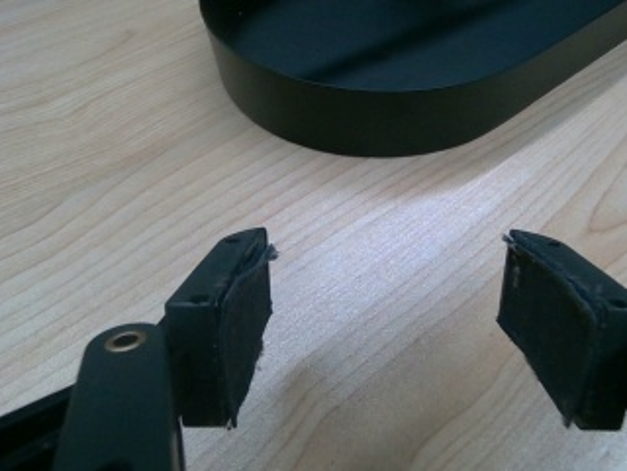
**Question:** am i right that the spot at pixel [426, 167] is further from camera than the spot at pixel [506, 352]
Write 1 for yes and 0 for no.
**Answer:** 1

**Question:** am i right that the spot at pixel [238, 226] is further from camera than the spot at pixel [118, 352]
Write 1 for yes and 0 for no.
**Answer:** 1

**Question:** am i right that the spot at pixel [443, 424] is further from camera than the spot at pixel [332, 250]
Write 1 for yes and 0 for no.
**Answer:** 0

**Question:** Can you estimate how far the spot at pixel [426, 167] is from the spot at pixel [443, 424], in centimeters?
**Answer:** Somewhere around 9.1cm.

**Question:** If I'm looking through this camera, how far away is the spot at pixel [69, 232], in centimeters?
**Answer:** Roughly 15.4cm.

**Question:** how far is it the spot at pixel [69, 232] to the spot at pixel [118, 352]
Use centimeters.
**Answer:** My estimate is 10.5cm.

